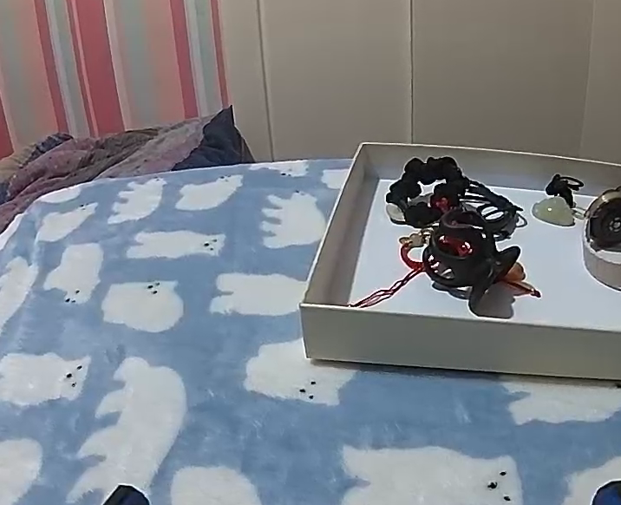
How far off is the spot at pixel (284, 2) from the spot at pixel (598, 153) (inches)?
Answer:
30.6 inches
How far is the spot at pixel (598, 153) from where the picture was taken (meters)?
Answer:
1.117 meters
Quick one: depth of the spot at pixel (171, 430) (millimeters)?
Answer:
236 millimeters
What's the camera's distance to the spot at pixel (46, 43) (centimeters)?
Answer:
169.5 centimeters
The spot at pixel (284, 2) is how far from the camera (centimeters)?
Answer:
105.0 centimeters
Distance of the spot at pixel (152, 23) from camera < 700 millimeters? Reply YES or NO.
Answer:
NO
